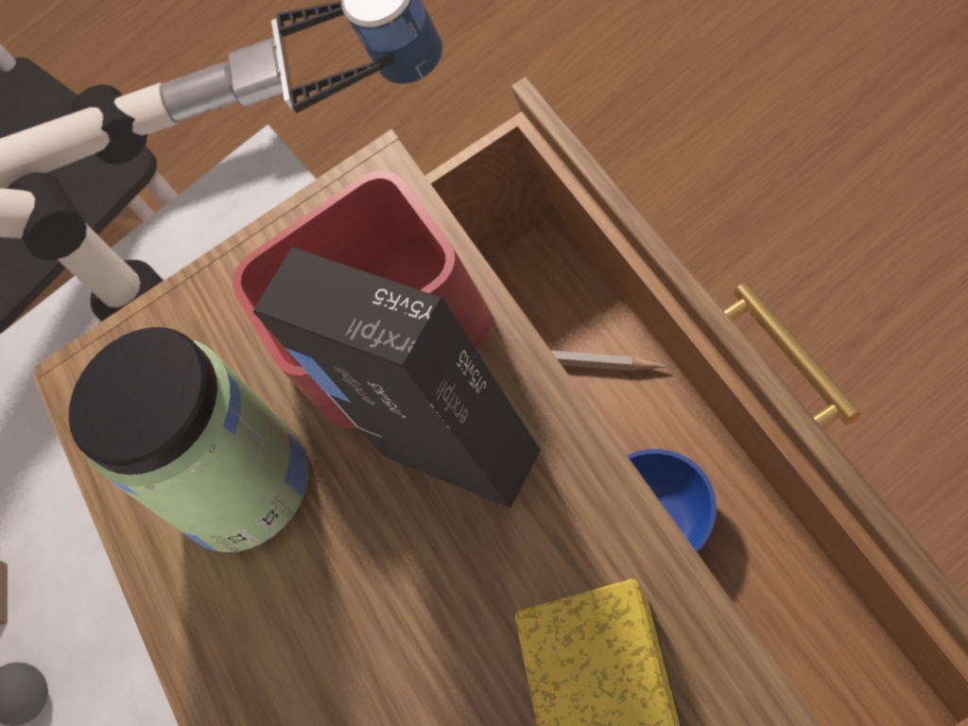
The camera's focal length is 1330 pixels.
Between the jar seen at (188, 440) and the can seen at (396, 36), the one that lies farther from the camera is the can.
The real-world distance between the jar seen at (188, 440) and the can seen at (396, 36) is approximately 30.4 inches.
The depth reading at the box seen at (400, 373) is 22.3 inches.
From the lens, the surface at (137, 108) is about 54.2 inches away.
